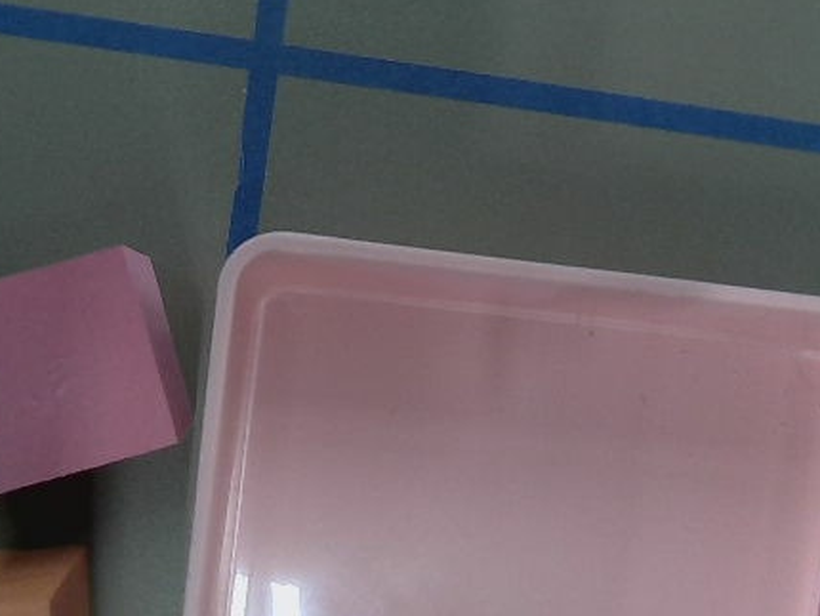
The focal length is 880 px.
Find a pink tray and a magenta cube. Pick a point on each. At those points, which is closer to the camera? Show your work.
Pink tray: at (555, 540), depth ≈ 32.0 cm
Magenta cube: at (63, 378), depth ≈ 24.3 cm
Depths: 24.3 < 32.0
Closer: magenta cube
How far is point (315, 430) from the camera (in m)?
0.311
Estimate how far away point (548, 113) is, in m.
0.308
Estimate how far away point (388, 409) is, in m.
0.312
